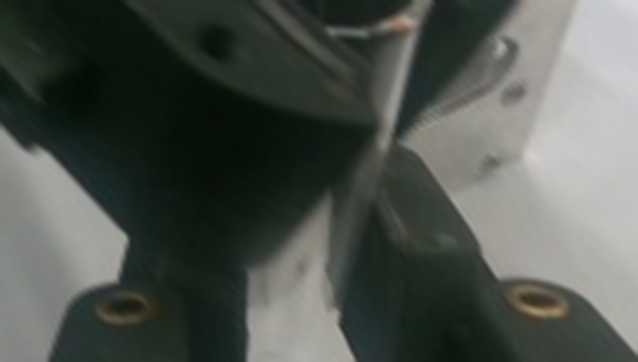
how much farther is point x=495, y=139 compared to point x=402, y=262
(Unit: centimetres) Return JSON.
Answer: {"answer_cm": 14.6}
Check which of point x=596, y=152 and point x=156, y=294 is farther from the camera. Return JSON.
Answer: {"answer": "point x=596, y=152"}
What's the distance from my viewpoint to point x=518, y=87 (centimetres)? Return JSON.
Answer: {"answer_cm": 20.9}
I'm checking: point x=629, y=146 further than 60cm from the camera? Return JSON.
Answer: {"answer": false}
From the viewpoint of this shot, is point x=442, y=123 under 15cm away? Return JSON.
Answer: {"answer": false}
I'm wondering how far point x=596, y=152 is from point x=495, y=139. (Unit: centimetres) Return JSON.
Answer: {"answer_cm": 4.3}
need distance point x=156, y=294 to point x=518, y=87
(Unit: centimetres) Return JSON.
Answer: {"answer_cm": 15.8}
